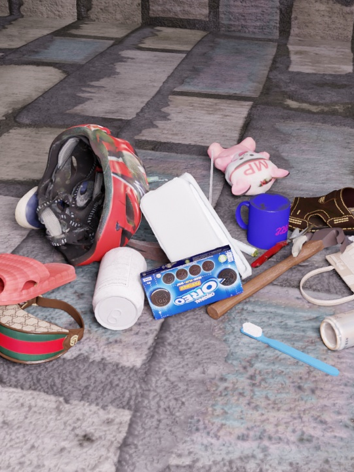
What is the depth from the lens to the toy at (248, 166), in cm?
138.9
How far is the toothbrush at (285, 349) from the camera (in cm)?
90.6
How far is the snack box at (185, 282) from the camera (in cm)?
95.4
